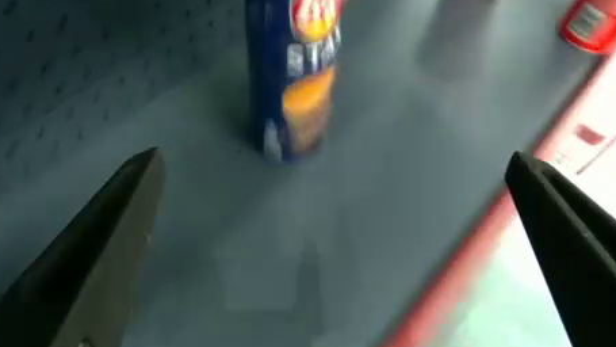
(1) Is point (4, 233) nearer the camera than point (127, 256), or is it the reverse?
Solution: point (127, 256)
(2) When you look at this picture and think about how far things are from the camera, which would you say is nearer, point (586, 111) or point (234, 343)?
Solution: point (234, 343)
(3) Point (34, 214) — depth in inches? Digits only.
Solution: 13.5
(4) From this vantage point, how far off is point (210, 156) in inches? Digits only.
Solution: 15.0
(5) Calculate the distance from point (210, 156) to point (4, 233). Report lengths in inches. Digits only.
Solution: 6.5
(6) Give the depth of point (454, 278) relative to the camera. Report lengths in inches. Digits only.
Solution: 13.2
